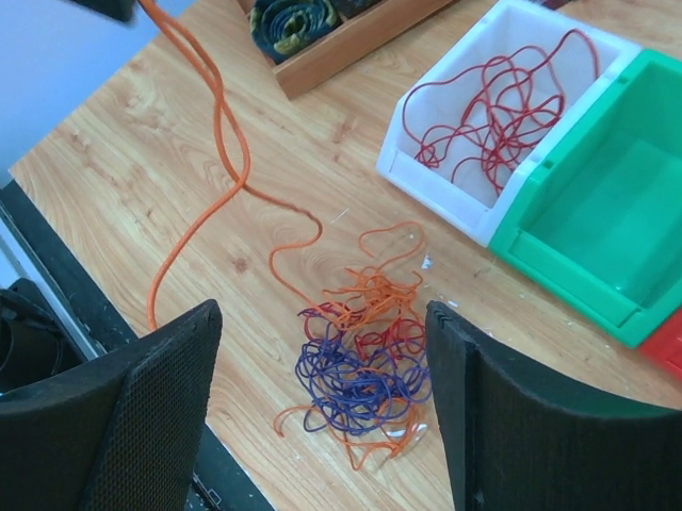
Is the direct distance between the white bin @ (517, 26) and the gripper's fingertips over 20 centimeters? Yes or no?
Answer: yes
Can you tell me if the wooden tray @ (385, 23) is right or left of the white bin @ (517, 26) in this shot?
Answer: left
Moving forward 22 centimeters, would the gripper's fingertips go farther than the wooden tray @ (385, 23)? Yes or no?
Answer: no
